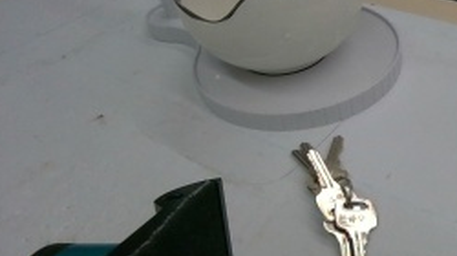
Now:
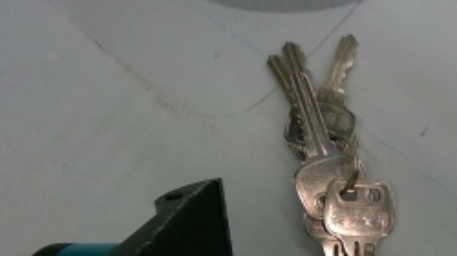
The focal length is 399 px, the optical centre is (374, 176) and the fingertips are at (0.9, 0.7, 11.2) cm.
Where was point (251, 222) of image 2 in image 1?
[288, 235]
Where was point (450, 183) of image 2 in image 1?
[408, 198]
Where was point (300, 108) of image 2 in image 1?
[314, 166]
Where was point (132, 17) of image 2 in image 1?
[207, 142]
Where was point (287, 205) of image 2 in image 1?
[311, 222]
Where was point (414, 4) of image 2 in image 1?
[373, 118]
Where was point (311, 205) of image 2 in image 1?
[326, 214]
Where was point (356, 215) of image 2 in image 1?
[354, 216]
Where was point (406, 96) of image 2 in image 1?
[376, 159]
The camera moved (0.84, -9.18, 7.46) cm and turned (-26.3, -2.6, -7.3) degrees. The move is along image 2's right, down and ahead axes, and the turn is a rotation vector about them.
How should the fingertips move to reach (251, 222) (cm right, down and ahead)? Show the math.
Match in image 1: (288, 235)
Lens distortion: small
Without the rotation = (288, 235) rotated by (26.3, 2.6, 7.3) degrees = (309, 37)
Disparity in y = 37 - 222 = -185 px
Pixels from centre = 37 - 176 = -139 px
Depth = (focal length × move down - pixels from centre × move ahead) / disparity = (399 × (-9.18) - (-139) × 7.46) / (-185) = (-3662.82 - (-1036.94)) / (-185) = -2625.88 / (-185) = 14.2 cm
Right of the camera = (x - centre x) × depth / focal length = (251 - 374) × 14.2 / 399 = -4.4 cm
Down from the camera = (y - centre y) × depth / focal length = (222 - 176) × 14.2 / 399 = 1.6 cm
Offset = (right, down, depth) - fingertips = (-4.4, 1.6, 14.2) - (0.9, 0.7, 11.2) = (-5.3, 0.9, 3.0) cm
Between the fingers? no
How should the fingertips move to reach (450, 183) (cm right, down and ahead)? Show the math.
Match in image 1: (408, 198)
Lens distortion: small
Without the rotation = (408, 198) rotated by (26.3, 2.6, 7.3) degrees = (439, 12)
Disparity in y = 12 - 183 = -171 px
Pixels from centre = 12 - 176 = -164 px
Depth = (focal length × move down - pixels from centre × move ahead) / disparity = (399 × (-9.18) - (-164) × 7.46) / (-171) = (-3662.82 - (-1223.44)) / (-171) = -2439.38 / (-171) = 14.3 cm
Right of the camera = (x - centre x) × depth / focal length = (450 - 374) × 14.3 / 399 = 2.7 cm
Down from the camera = (y - centre y) × depth / focal length = (183 - 176) × 14.3 / 399 = 0.3 cm
Offset = (right, down, depth) - fingertips = (2.7, 0.3, 14.3) - (0.9, 0.7, 11.2) = (1.8, -0.4, 3.1) cm
Between the fingers? no
